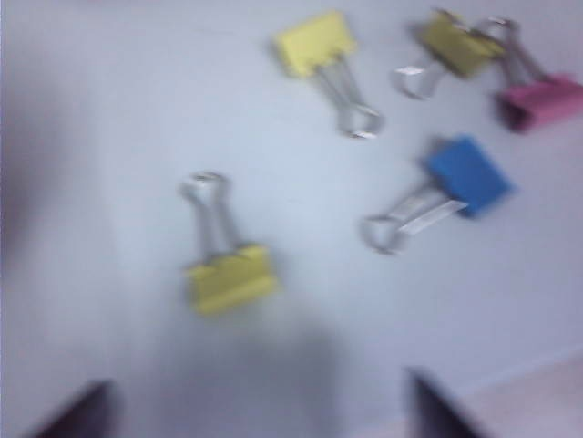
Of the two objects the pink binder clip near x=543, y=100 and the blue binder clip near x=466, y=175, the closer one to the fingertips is the blue binder clip.
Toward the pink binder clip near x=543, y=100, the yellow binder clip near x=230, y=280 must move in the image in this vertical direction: up.
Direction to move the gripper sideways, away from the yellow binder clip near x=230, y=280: right.
